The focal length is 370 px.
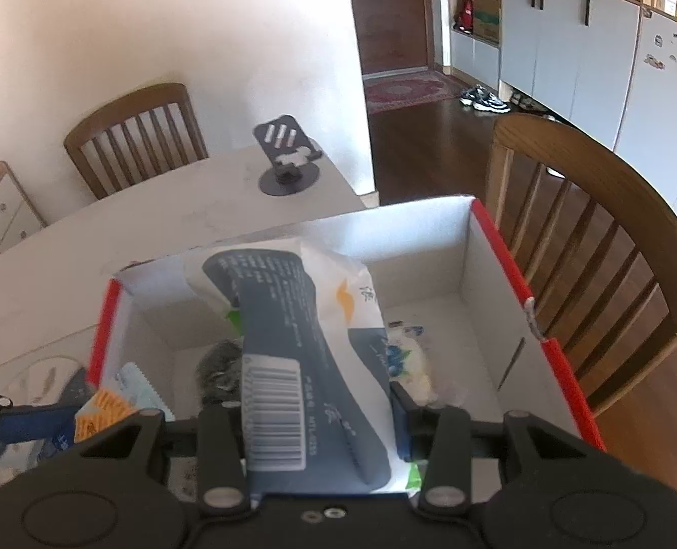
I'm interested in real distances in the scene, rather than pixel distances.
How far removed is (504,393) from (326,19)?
1.177 meters

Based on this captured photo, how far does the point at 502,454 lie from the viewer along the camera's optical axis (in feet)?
0.255

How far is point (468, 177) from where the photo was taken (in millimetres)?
1709

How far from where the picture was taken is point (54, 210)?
1.117 metres

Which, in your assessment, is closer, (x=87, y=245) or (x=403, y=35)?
(x=87, y=245)

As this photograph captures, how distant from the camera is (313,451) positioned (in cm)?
8.5

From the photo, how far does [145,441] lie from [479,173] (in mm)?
1893

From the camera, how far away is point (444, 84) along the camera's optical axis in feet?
8.129

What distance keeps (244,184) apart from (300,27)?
81.9 centimetres

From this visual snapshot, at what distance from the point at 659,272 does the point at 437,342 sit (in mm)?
326

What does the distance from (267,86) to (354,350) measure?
1213 mm

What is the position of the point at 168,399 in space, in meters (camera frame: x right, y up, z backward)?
(-0.146, -0.105, -0.286)

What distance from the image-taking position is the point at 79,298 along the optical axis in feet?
1.337

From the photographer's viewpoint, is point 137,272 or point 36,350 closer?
point 137,272

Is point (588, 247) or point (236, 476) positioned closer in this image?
point (236, 476)

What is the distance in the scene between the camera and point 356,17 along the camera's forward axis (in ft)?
7.563

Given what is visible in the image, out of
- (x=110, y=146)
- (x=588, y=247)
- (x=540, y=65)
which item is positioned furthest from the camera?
(x=540, y=65)

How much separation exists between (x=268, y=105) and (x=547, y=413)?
1227mm

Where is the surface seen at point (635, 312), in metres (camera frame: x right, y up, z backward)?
(0.416, -0.044, -0.404)

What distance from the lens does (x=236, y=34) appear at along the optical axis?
3.124ft

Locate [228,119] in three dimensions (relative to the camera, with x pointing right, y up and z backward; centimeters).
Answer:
(-36.5, 52.5, -115.1)

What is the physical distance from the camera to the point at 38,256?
19.60 inches

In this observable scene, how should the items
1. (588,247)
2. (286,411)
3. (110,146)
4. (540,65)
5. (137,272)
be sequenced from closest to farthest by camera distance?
(286,411), (137,272), (110,146), (588,247), (540,65)
